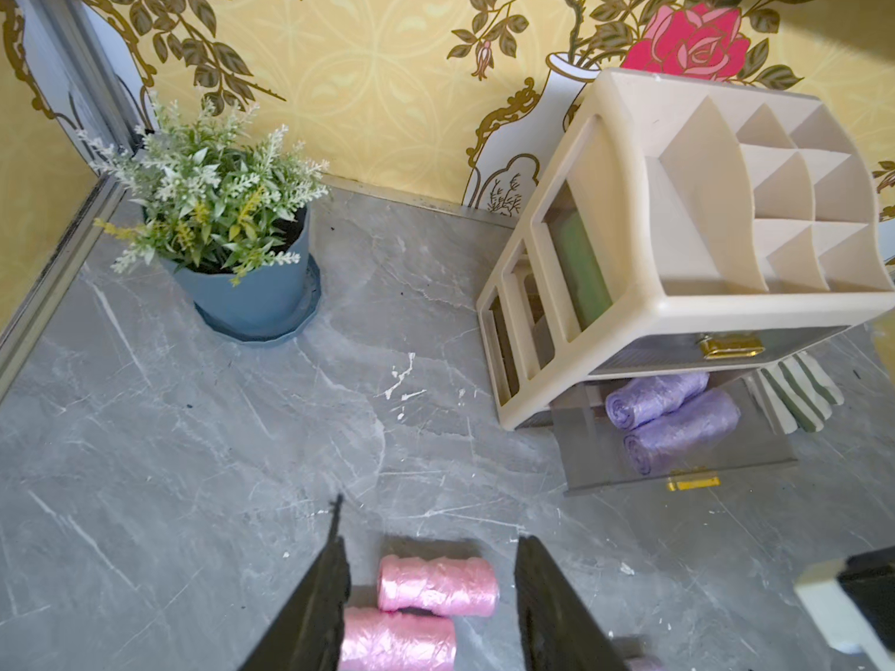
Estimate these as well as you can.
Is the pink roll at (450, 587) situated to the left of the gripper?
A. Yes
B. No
B. No
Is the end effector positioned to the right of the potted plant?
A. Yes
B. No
A. Yes
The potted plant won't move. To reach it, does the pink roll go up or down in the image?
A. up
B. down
A. up
